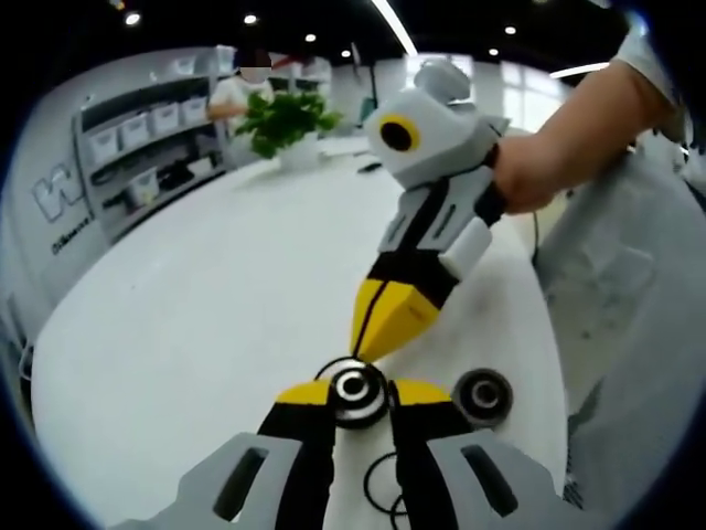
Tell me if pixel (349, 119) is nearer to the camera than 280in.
Yes

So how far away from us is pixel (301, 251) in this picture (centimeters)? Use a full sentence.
Measured from the camera, pixel (301, 251) is 29.8cm away.

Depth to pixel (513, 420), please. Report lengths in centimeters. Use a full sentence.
Pixel (513, 420) sits 10.7cm from the camera.

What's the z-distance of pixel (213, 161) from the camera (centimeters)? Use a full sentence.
Pixel (213, 161) lies at roughly 203.6cm from the camera.

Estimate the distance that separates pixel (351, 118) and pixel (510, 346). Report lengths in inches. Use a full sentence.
A string stretched from pixel (351, 118) to pixel (510, 346) would measure 193.4in.

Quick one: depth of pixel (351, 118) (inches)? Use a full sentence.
The depth of pixel (351, 118) is 156.2in.

